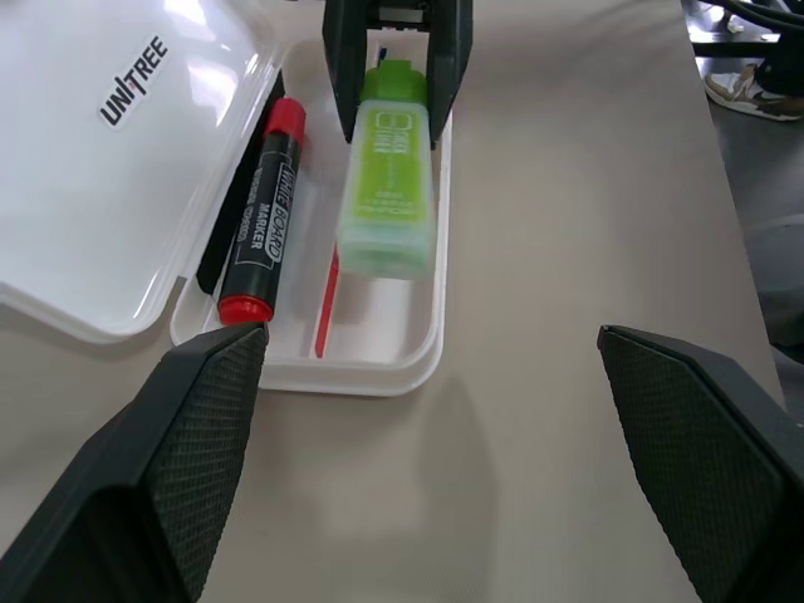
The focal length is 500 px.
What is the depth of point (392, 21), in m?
0.181
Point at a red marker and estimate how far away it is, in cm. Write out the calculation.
Location: (261, 214)
Edges: (243, 209), (289, 217)
Apparent size = sqrt((289 - 243)**2 + (217 - 209)**2) = 47 px
True size ~ 1.7 cm
Distance from the camera = focal length * true size / apparent size = 500 * 1.7 / 47 = 18.1 cm
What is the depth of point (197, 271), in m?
0.179
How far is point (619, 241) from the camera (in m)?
0.192
